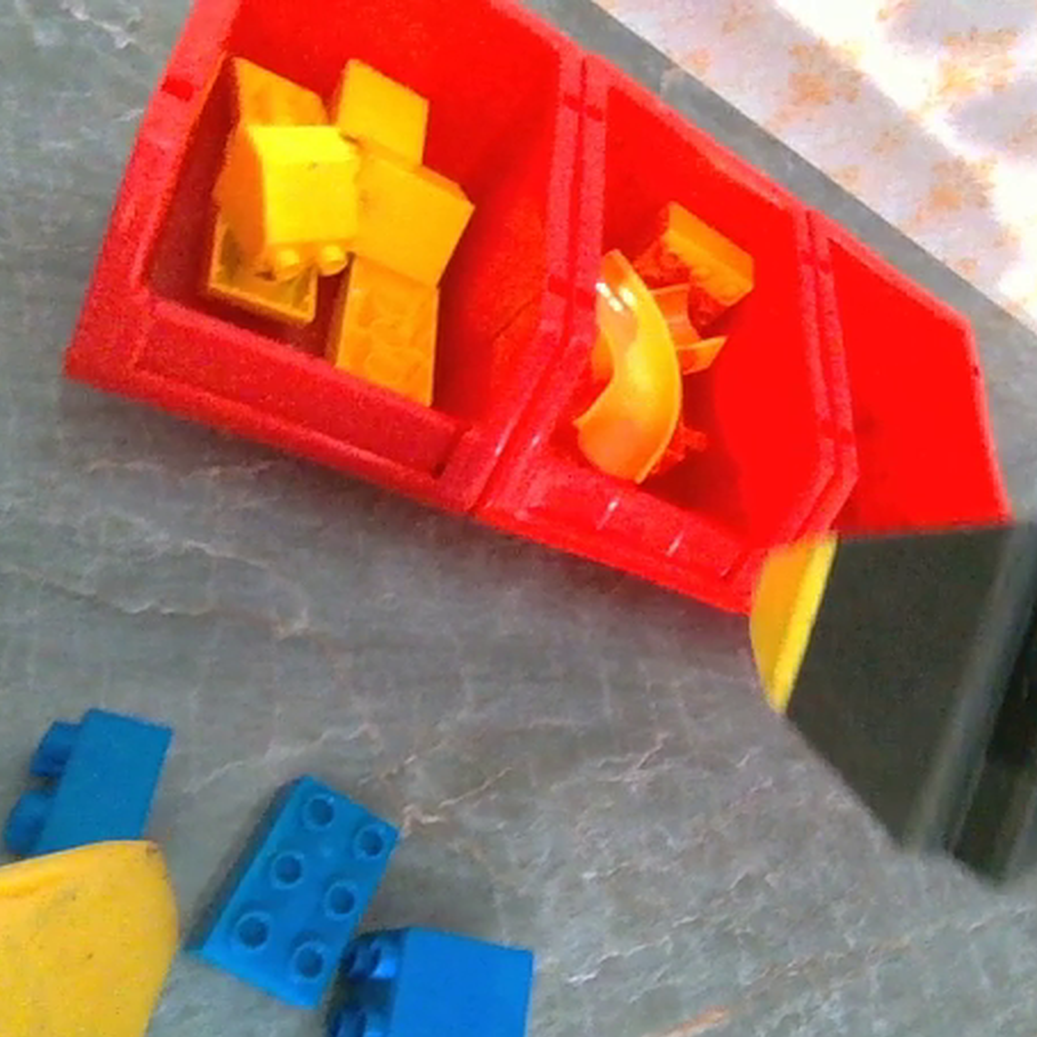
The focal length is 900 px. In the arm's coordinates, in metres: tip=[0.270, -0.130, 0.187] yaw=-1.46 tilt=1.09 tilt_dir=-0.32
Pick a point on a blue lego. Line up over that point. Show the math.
Blue lego: pixel (435, 1003)
Going straight down, the gripper lands at: (163, 959)
Offset right in the image ≈ 0.059 m
Offset up in the image ≈ -0.010 m
Image right, in the arm's axes = (cos(yaw), sin(yaw)) = (cos(-1.46), sin(-1.46)) = (0.111, -0.994)
Image up, in the arm's axes = (-sin(yaw), cos(yaw)) = (0.994, 0.111)
Move = offset right × image right + offset up × image up = 0.059 × (0.111, -0.994) + (-0.010) × (0.994, 0.111) = (-0.003, -0.060) m
Target = tip + move = (0.270, -0.130) + (-0.003, -0.060) = (0.267, -0.190) m
Distance to move = √((-0.003)² + (-0.060)²) = 0.060 m
Lined up before moving (within 0.02 m)? 0.060 ≥ 0.02, so no
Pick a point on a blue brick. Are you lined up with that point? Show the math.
Blue brick: pixel (293, 901)
Going straight down, the gripper lands at: (163, 959)
Offset right in the image ≈ 0.024 m
Offset up in the image ≈ 0.013 m
Image right, in the arm's axes = (cos(yaw), sin(yaw)) = (cos(-1.46), sin(-1.46)) = (0.111, -0.994)
Image up, in the arm's axes = (-sin(yaw), cos(yaw)) = (0.994, 0.111)
Move = offset right × image right + offset up × image up = 0.024 × (0.111, -0.994) + 0.013 × (0.994, 0.111) = (0.016, -0.022) m
Target = tip + move = (0.270, -0.130) + (0.016, -0.022) = (0.286, -0.152) m
Distance to move = √(0.016² + (-0.022)²) = 0.027 m
Lined up (within 0.02 m)? 0.027 ≥ 0.02, so no
